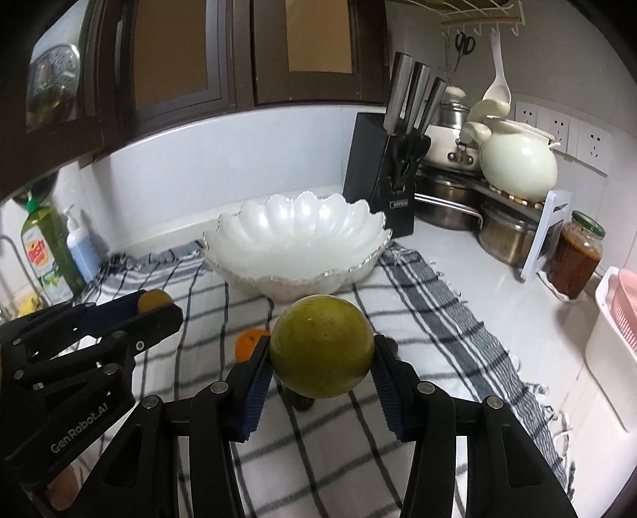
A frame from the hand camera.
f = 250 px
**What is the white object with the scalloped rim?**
A bowl

**Less than 2 inches from the camera: is that where the large yellow-green fruit at pixel (321, 346) is? Write 1 for yes and 0 for no.**
0

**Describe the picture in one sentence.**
A robot gripper holds a yellow-green fruit over a checked cloth on a kitchen counter, with a white scalloped bowl, a knife block, pots and bottles behind it.

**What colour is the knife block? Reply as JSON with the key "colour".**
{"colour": "black"}

**Compute the depth of pixel (292, 134) in camera coordinates. Use inches. Tell me briefly.**
The depth is 18.0 inches.

